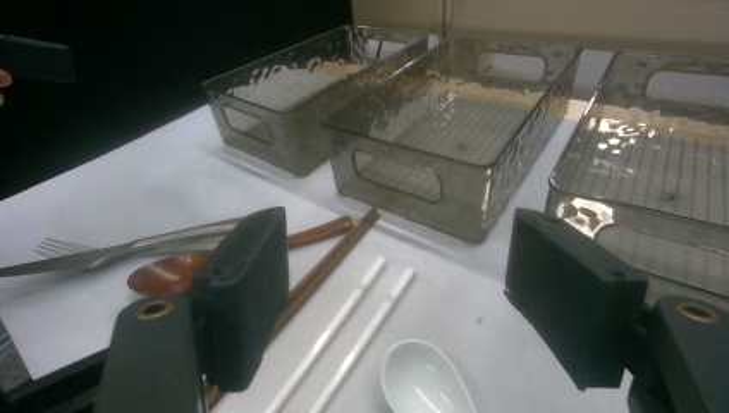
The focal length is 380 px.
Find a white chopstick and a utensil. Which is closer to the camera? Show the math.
White chopstick: pixel (403, 283), depth ≈ 27.4 cm
Utensil: pixel (423, 386), depth ≈ 21.7 cm
Compare the depths: 21.7 < 27.4
Closer: utensil
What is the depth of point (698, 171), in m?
0.334
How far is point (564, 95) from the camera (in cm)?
38.8
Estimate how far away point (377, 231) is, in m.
0.323
